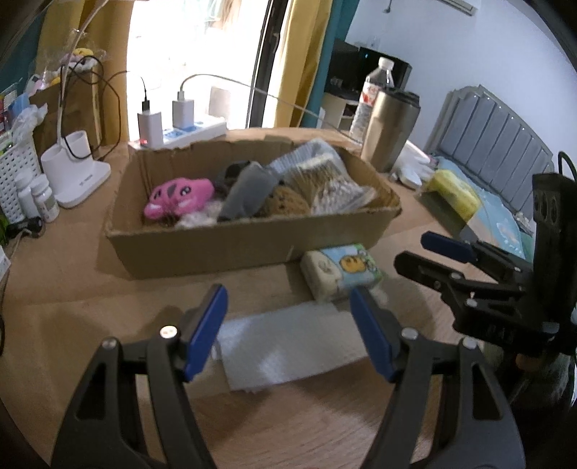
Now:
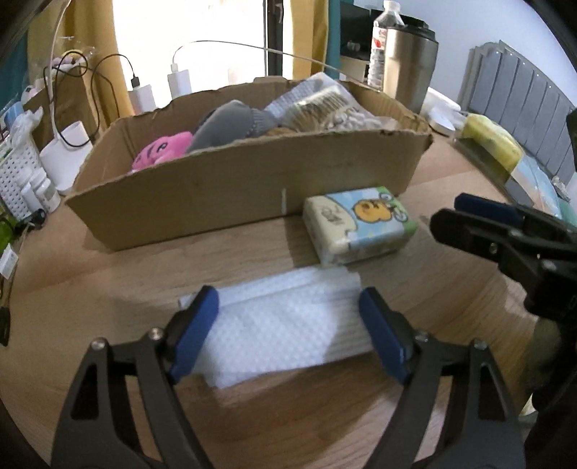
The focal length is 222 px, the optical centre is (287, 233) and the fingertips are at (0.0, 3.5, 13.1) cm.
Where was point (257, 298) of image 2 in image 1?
[267, 324]
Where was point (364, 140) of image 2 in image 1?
[355, 217]
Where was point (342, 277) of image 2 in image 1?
[331, 310]
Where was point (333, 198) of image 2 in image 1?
[325, 253]
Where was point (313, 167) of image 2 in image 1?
[316, 234]
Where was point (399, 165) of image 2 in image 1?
[374, 229]
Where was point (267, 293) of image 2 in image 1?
[275, 321]
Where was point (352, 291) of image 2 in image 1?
[339, 320]
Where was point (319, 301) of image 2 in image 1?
[315, 327]
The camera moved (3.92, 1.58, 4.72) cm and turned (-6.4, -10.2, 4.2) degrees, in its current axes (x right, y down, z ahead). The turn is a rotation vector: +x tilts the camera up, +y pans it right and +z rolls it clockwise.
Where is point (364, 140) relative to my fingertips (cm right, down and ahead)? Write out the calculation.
In image 1: (355, 217)
Lens distortion: too large to triangulate
Depth by eye ≈ 11.3 cm
Right of the camera ≈ 4.4 cm
Down from the camera ≈ -5.3 cm
From the fingertips = (right, down, depth) - fingertips = (4.4, -5.3, 11.3) - (0.0, 3.5, 13.1) = (4.4, -8.8, -1.8) cm
Between the fingers? no
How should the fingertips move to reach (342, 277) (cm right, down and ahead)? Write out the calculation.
In image 1: (331, 310)
Lens distortion: small
Corrected for the turn = (331, 310) rotated by (6.4, 10.2, -4.2) degrees = (377, 282)
Disparity in x = 377 - 342 = 35 px
Pixels from centre = 377 - 287 = 90 px
Depth = (focal length · move right - pixels from centre · move ahead) / disparity = (222 · 3.92 - 90 · 4.72) / 35 = (870.24 - 424.8) / 35 = 445.44 / 35 = 12.7 cm
Right of the camera ≈ 3.3 cm
Down from the camera ≈ 2.6 cm
From the fingertips = (right, down, depth) - fingertips = (3.3, 2.6, 12.7) - (0.0, 3.5, 13.1) = (3.3, -0.9, -0.4) cm
Between the fingers? maybe
